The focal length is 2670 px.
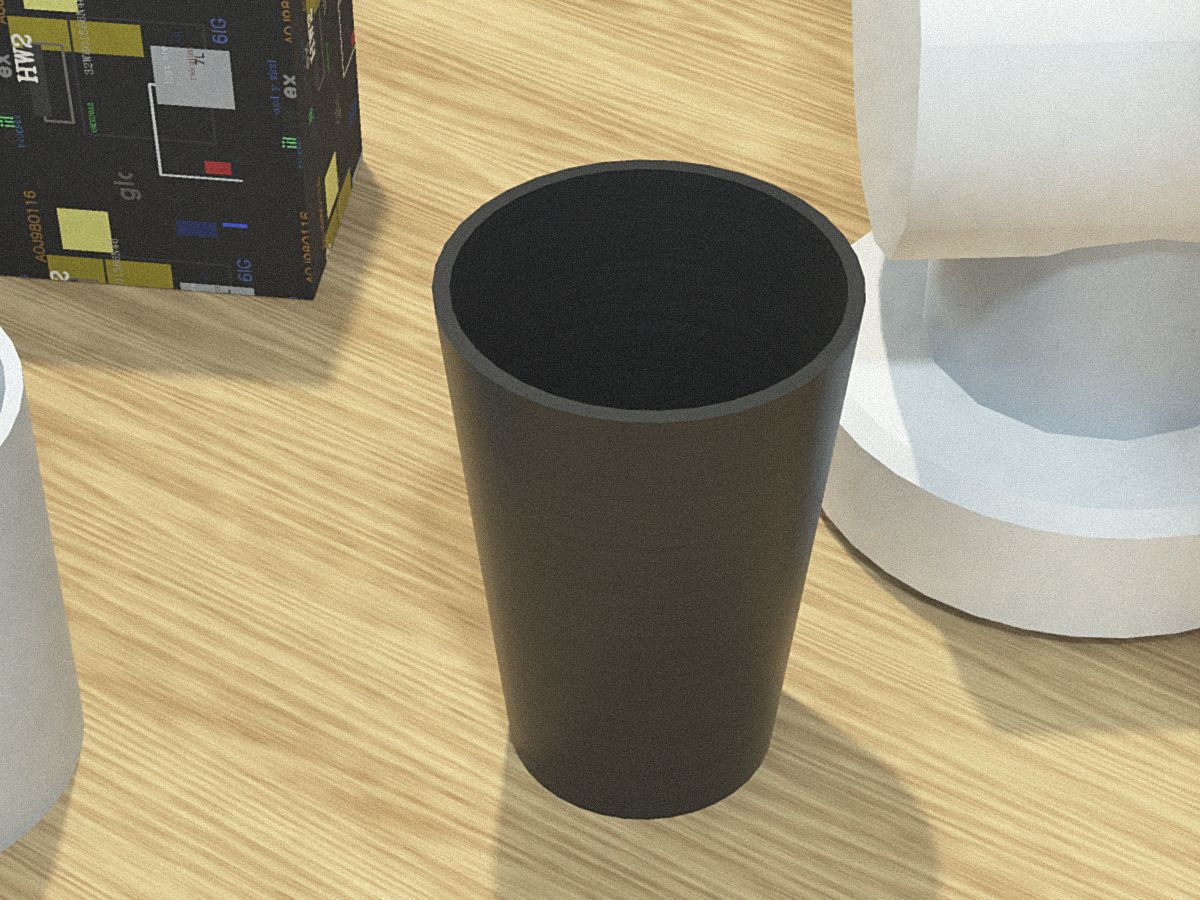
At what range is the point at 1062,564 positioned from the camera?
0.524 meters

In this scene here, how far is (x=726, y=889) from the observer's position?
49.1 cm

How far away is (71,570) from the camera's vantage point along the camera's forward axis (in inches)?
21.88

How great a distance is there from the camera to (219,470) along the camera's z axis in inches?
22.83

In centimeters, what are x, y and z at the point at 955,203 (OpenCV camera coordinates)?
(6.5, -4.5, 48.4)

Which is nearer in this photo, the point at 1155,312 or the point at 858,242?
the point at 1155,312

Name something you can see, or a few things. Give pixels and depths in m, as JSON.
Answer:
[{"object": "cup", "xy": [645, 508], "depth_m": 0.440}]

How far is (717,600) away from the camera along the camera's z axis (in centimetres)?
46.1

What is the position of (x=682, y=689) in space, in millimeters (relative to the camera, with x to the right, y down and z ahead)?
(15, 43, 476)

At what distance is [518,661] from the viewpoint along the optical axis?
487 millimetres

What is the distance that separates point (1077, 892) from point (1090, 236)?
122mm

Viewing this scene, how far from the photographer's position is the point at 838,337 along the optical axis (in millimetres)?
442

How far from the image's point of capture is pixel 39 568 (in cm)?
48.0

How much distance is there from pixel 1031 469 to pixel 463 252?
133 mm

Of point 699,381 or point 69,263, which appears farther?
point 69,263

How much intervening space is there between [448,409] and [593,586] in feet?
0.480

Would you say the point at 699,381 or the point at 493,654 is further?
the point at 493,654

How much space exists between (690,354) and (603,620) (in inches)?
2.46
